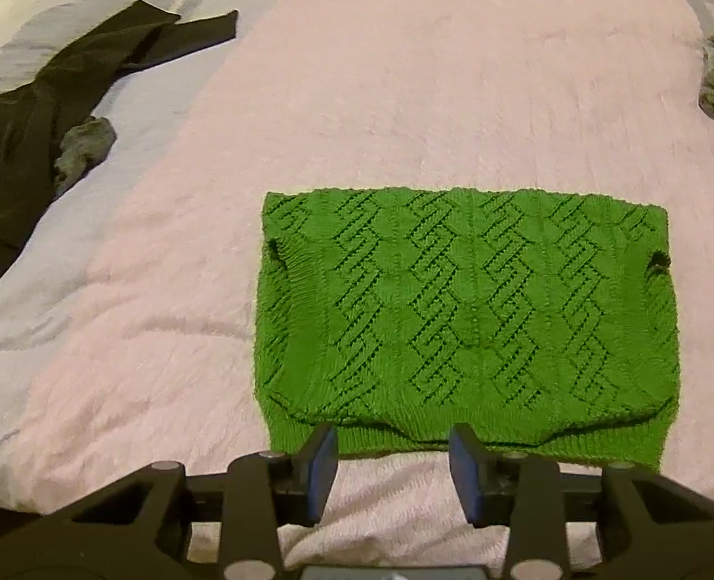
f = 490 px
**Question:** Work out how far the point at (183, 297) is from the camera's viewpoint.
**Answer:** Somewhere near 49.4 centimetres.

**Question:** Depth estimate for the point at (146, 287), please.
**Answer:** It's about 51.2 centimetres away.

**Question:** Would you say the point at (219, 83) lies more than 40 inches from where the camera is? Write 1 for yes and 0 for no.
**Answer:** 0

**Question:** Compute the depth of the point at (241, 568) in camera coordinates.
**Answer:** Its depth is about 6.1 centimetres.

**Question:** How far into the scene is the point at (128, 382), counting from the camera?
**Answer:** Roughly 44.9 centimetres from the viewpoint.

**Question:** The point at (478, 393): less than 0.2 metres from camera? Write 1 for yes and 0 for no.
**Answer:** 0

